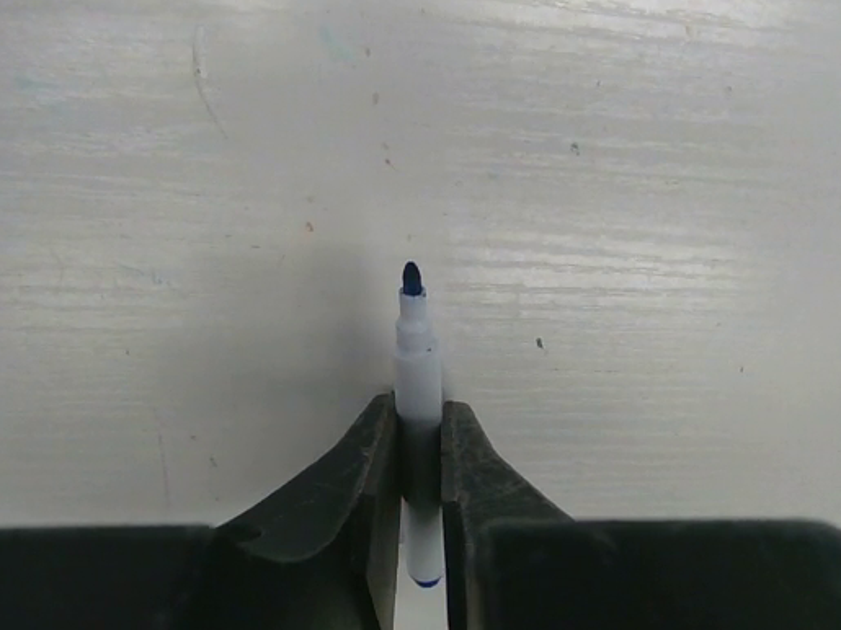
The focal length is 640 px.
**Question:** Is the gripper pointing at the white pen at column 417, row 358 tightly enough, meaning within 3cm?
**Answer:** Yes.

